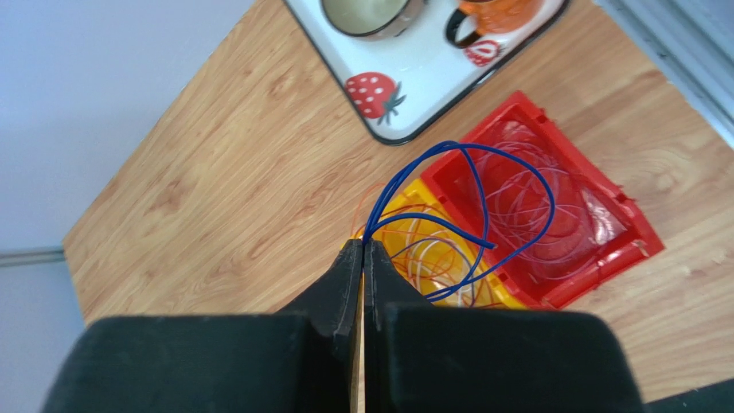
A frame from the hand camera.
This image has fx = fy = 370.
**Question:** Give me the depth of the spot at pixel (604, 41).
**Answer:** 35.9 centimeters.

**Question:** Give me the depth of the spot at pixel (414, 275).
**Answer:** 44.1 centimeters.

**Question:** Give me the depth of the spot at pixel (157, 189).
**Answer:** 71.2 centimeters.

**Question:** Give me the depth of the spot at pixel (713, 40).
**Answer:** 34.3 centimeters.

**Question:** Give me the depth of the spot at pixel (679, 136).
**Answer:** 33.0 centimeters.

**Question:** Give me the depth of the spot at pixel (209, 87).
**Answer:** 64.3 centimeters.

